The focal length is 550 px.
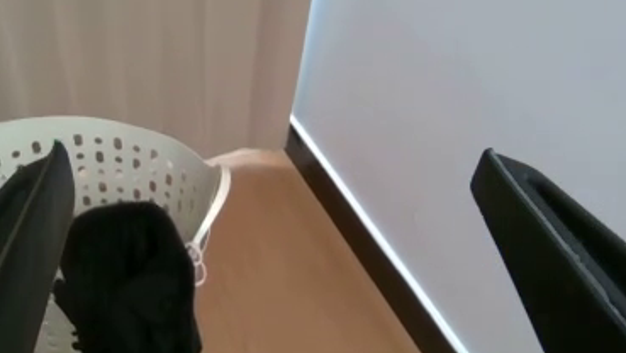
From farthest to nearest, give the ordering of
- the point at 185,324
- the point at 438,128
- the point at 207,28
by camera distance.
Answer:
the point at 207,28
the point at 438,128
the point at 185,324

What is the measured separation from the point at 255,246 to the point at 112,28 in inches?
20.57

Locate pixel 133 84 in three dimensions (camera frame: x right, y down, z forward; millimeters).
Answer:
(-371, -192, 1110)

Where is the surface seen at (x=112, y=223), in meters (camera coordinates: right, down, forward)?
(-0.241, 0.056, 0.641)

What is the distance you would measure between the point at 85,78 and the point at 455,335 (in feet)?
2.731

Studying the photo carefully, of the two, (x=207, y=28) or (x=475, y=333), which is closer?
(x=475, y=333)

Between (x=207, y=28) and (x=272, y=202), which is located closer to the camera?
(x=207, y=28)

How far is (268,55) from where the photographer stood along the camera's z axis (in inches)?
47.90

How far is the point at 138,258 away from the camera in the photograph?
64.4cm

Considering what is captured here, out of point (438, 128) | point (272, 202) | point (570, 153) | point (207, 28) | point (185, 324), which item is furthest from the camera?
point (272, 202)

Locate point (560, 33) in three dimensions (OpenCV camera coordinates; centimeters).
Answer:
(28.4, -16.6, 69.4)

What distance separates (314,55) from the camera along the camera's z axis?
3.976ft

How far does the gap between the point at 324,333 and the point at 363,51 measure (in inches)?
20.65

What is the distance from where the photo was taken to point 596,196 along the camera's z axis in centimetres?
69.1

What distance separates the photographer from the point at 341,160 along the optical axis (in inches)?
47.36

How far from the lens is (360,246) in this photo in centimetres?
117.6

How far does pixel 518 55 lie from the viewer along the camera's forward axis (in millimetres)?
752

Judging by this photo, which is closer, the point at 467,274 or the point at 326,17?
the point at 467,274

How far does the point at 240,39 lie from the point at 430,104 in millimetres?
447

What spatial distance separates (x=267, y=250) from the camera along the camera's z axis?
1170mm

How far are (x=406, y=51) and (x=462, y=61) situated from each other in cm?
12.7

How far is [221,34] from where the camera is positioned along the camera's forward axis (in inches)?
44.39

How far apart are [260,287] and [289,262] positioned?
0.094 m
